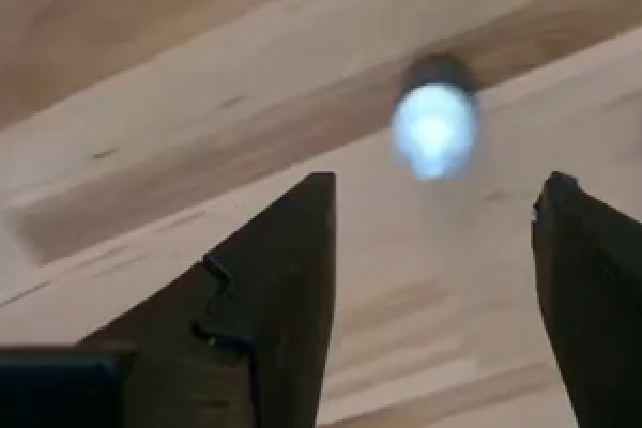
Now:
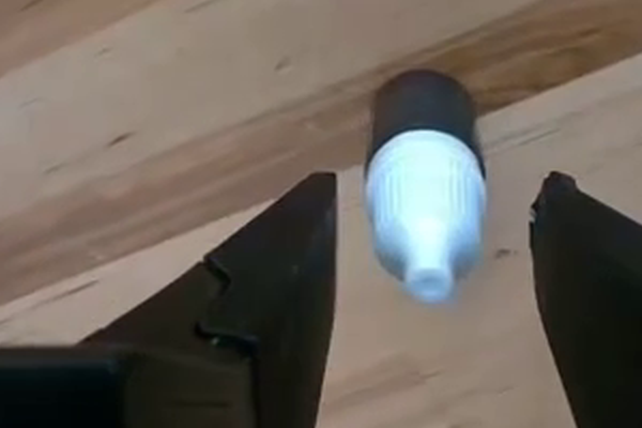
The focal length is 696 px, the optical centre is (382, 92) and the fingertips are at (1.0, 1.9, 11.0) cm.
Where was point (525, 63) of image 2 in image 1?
[513, 51]
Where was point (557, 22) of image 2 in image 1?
[534, 23]
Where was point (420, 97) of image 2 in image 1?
[436, 76]
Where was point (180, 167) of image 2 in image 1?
[271, 124]
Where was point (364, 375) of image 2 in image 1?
[392, 295]
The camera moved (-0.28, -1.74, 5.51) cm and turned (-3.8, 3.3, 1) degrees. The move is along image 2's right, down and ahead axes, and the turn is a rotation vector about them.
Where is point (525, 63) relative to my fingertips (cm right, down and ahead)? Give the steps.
Same point in image 1: (513, 51)
Lens distortion: small
With the camera's turn undone = (513, 51) rotated by (3.8, -3.3, -1) degrees = (471, 3)
Shift in y = 3 - 63 = -60 px
Pixels from centre = 3 - 92 = -89 px
Depth = (focal length · move down - pixels from centre · move ahead) / shift = (696 · (-1.74) - (-89) · 5.51) / (-60) = (-1211.04 - (-490.39)) / (-60) = -720.65 / (-60) = 12.0 cm
Right of the camera = (x - centre x) · depth / focal length = (525 - 382) · 12.0 / 696 = 2.5 cm
Down from the camera = (y - centre y) · depth / focal length = (63 - 92) · 12.0 / 696 = -0.5 cm
From the fingertips = (right, down, depth) - fingertips = (2.5, -0.5, 12.0) - (1.0, 1.9, 11.0) = (1.5, -2.4, 1.0) cm
Would closing now pinch that exact spot? no
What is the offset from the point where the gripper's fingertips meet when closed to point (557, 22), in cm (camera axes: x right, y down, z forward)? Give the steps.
Same point in image 1: (534, 23)
Lens distortion: small
With the camera's turn undone = (534, 23) rotated by (3.8, -3.3, -1) degrees = (492, -25)
Shift in x = 492 - 557 = -65 px
Pixels from centre = 492 - 382 = 110 px
Depth = (focal length · move right - pixels from centre · move ahead) / shift = (696 · (-0.28) - 110 · 5.51) / (-65) = (-194.88 - 606.1) / (-65) = -800.98 / (-65) = 12.3 cm
Right of the camera = (x - centre x) · depth / focal length = (557 - 382) · 12.3 / 696 = 3.1 cm
Down from the camera = (y - centre y) · depth / focal length = (22 - 92) · 12.3 / 696 = -1.2 cm
From the fingertips = (right, down, depth) - fingertips = (3.1, -1.2, 12.3) - (1.0, 1.9, 11.0) = (2.1, -3.1, 1.3) cm
Would closing now pinch that exact spot? no
